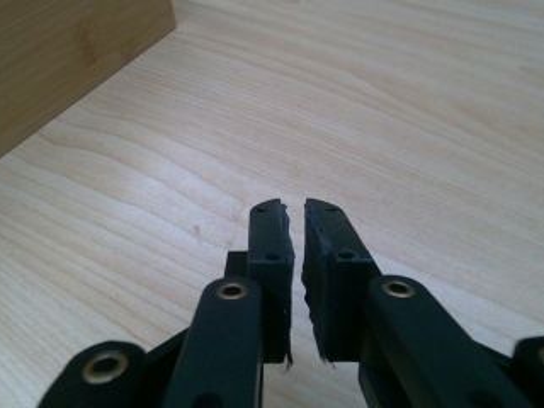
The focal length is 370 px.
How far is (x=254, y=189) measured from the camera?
0.17 meters

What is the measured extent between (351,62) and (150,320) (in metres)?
0.18

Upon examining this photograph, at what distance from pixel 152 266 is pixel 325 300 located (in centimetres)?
9.3

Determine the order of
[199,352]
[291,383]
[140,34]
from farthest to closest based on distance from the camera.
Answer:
[140,34], [291,383], [199,352]

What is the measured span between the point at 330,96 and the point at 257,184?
7.5 cm

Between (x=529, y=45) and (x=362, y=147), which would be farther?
(x=529, y=45)

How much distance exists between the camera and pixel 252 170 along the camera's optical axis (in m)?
0.18

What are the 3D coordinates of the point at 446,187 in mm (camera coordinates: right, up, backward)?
(80, 7, -171)

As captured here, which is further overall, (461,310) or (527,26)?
(527,26)

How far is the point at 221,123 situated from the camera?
19.5cm

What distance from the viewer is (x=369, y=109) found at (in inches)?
7.93

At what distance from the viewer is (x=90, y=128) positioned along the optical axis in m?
0.19

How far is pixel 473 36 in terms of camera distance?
0.24m

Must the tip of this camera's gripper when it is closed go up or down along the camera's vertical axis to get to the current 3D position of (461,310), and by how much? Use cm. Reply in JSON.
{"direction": "down", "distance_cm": 3.3}

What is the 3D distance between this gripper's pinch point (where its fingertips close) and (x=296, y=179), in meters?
0.06

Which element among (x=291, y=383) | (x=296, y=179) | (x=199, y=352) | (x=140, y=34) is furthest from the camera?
(x=140, y=34)

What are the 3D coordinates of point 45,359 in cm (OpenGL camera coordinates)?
(-7.9, -5.4, -12.6)

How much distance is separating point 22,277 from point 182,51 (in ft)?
0.53

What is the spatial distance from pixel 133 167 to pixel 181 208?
3.6 centimetres

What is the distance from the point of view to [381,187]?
0.17 metres

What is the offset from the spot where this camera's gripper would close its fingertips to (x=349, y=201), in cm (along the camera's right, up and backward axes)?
(2.8, 0.8, -5.3)

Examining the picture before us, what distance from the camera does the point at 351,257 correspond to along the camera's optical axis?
0.08 metres

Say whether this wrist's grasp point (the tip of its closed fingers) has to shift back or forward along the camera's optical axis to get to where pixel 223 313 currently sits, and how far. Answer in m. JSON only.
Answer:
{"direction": "back", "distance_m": 0.051}

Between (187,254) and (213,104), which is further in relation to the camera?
(213,104)

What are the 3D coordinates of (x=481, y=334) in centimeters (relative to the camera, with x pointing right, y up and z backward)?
(7.5, -4.6, -13.2)

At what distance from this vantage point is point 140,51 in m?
0.23

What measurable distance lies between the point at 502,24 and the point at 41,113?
0.29m
